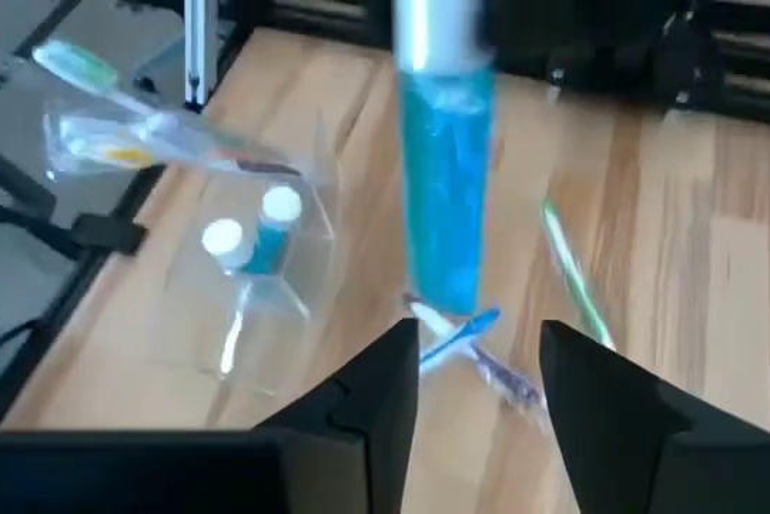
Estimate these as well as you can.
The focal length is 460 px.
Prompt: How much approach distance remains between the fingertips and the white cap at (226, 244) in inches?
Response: 5.9 inches

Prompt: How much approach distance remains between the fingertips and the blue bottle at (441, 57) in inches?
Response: 0.5 inches

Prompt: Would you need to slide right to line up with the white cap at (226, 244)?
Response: no

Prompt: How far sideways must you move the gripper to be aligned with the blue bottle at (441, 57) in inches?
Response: left 0.4 inches

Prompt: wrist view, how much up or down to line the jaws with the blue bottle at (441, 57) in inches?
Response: up 2.4 inches

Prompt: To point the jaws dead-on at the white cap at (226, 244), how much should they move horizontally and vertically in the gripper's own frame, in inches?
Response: left 5.1 inches, down 1.1 inches

